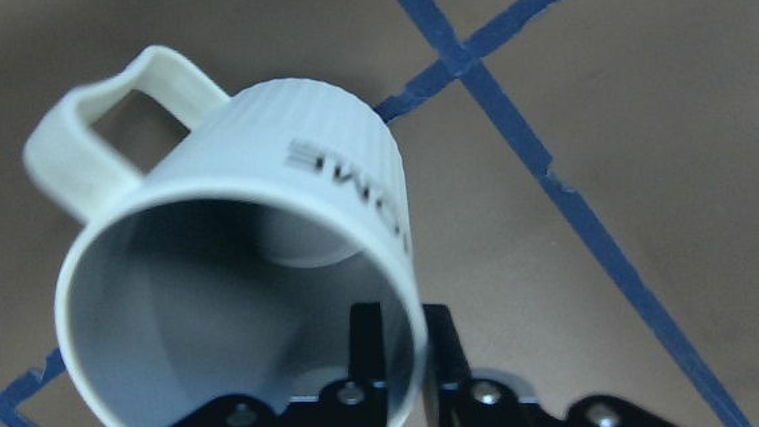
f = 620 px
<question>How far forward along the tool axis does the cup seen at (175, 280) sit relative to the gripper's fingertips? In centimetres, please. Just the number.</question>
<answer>3.4</answer>
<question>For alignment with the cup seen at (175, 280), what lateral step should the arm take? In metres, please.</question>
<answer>left 0.067</answer>
